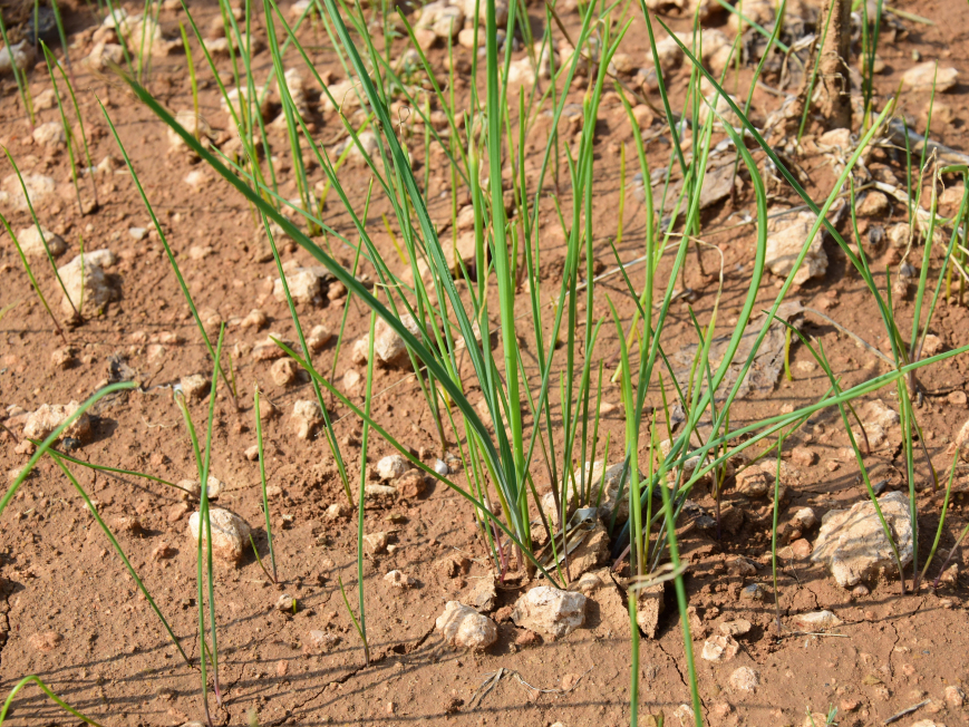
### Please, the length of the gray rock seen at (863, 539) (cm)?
5.0 cm

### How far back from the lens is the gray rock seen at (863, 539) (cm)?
51.7 cm

